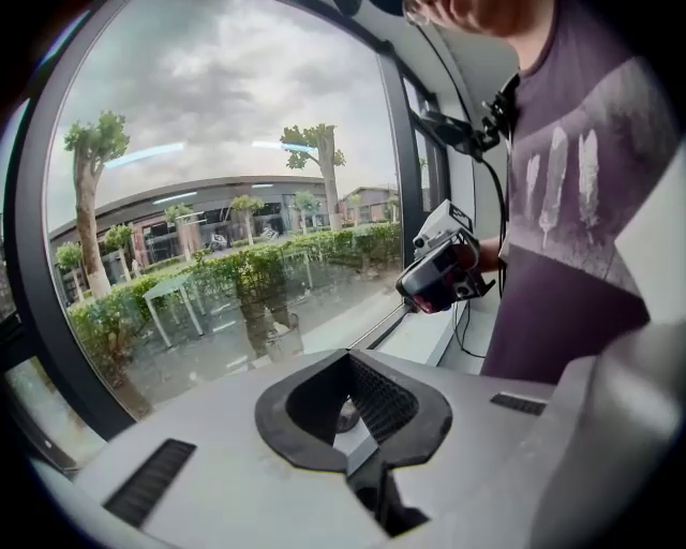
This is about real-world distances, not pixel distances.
The segment joining the point at (485, 177) and the point at (447, 169) has a length of 35.9 cm.
The range from the camera to the point at (428, 298) is 22.1 cm.
When the point at (485, 177) and the point at (399, 189) are compared by distance to the camera, the closer is the point at (399, 189).
